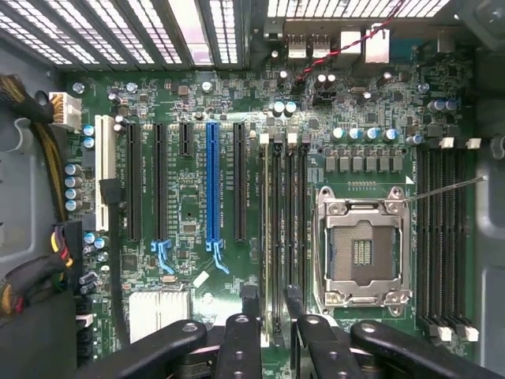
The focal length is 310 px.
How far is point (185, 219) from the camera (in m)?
0.244
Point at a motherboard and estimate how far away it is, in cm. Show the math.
Location: (267, 179)
Edges: (84, 233), (472, 200)
Size in pixels = √((472 - 84)² + (233 - 200)²) = 389 px
Physical size ≈ 30.9 cm
Depth = focal length × physical size / size in pixels = 310 × 30.9 / 389 = 24.6 cm
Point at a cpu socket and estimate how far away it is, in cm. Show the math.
Location: (361, 234)
Edges: (362, 199), (362, 305)
Size in pixels = 305 - 199 = 106 px
Physical size ≈ 8.3 cm
Depth = focal length × physical size / size in pixels = 310 × 8.3 / 106 = 24.3 cm
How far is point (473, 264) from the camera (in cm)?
24.6
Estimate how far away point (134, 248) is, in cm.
24.4
